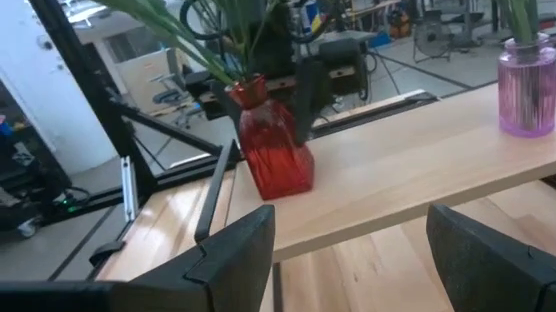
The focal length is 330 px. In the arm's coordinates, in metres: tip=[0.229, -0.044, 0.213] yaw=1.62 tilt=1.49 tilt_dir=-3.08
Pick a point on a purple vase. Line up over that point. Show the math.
Purple vase: at (527, 87)
Going straight down, the gripper lands: below the picture
Offset right in the picture ~ 0.163 m
Offset up in the picture ~ 0.185 m
Picture right, in the arm's axes = (cos(yaw), sin(yaw)) = (cos(1.62), sin(1.62)) = (-0.049, 0.999)
Picture up, in the arm's axes = (-sin(yaw), cos(yaw)) = (-0.999, -0.049)
Move = offset right * picture right + offset up * picture up = 0.163 * (-0.049, 0.999) + 0.185 * (-0.999, -0.049) = (-0.193, 0.154) m
Goal = tip + move = (0.229, -0.044) + (-0.193, 0.154) = (0.036, 0.110) m
Length of the move = sqrt((-0.193)**2 + 0.154**2) = 0.247 m
Already lined up (within 0.02 m)? 0.247 >= 0.02, so no
